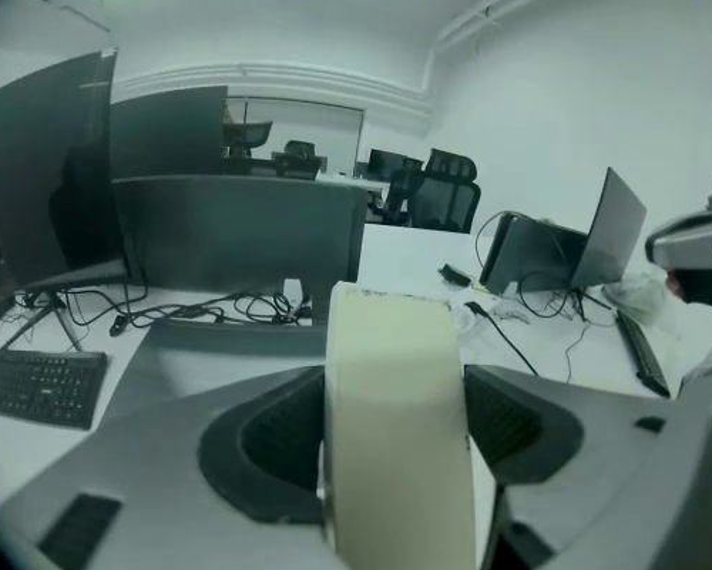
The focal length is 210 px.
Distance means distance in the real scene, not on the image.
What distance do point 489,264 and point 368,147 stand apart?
10.309ft

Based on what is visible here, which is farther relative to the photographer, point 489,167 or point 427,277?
point 489,167

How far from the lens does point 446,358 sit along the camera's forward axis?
8.8cm

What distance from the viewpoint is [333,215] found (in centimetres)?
39.6

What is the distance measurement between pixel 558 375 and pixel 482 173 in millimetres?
2143

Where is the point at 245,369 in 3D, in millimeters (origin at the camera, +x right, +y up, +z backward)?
(-169, -130, -312)

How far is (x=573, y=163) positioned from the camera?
84.7 cm

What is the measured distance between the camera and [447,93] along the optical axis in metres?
2.12

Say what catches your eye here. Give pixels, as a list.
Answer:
- glasses case (398, 451)

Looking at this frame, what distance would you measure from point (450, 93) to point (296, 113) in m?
2.28

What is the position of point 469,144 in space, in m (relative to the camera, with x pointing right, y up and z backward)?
(1.239, 1.584, -1.883)

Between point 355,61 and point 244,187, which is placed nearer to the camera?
point 244,187

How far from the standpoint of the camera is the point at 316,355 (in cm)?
35.0

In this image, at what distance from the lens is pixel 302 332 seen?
0.39 m

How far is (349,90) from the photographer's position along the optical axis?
227.0 cm

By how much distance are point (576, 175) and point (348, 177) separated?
2740 mm

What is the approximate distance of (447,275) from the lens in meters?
0.62

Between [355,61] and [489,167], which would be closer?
[489,167]
